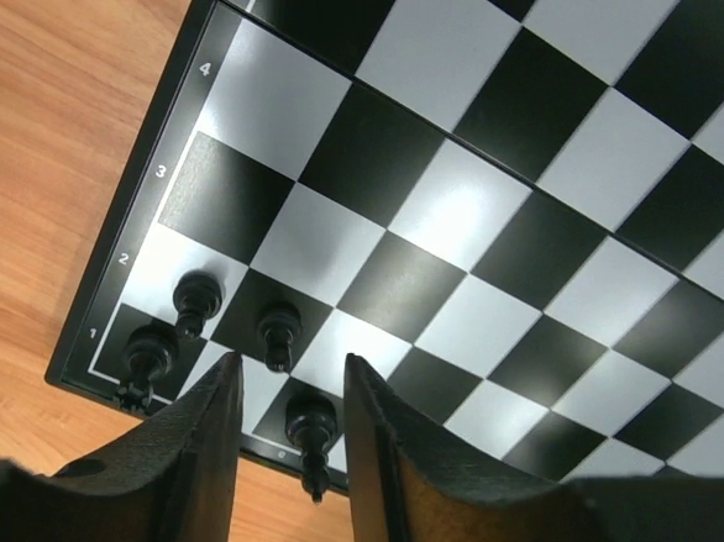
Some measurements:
Is the black pawn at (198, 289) closer to the image's left edge than to its right edge?
Answer: yes
Reading the photo right to left like a line of Arabic text, do you come to the board at (500, 174) after or before the photo's centre?
Answer: before
